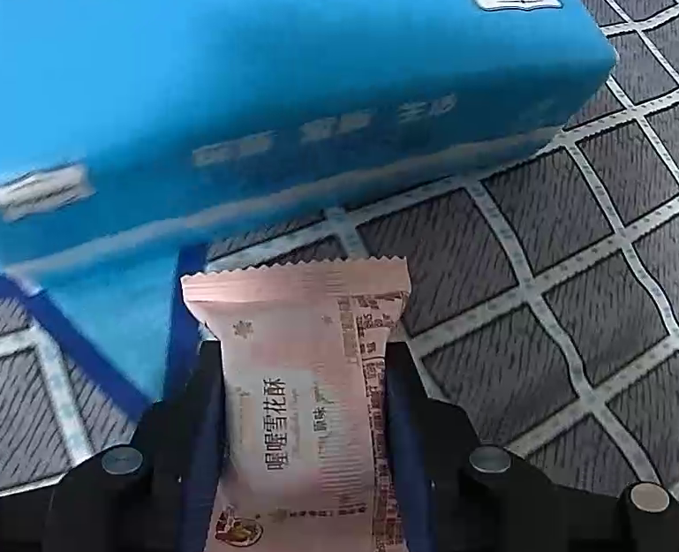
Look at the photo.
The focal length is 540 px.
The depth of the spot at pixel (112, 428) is 4.7 in.
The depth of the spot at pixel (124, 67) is 3.5 in.
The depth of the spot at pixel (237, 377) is 4.3 in.
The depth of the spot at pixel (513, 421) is 5.3 in.
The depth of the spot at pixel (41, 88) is 3.4 in.
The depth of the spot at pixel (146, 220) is 4.4 in.
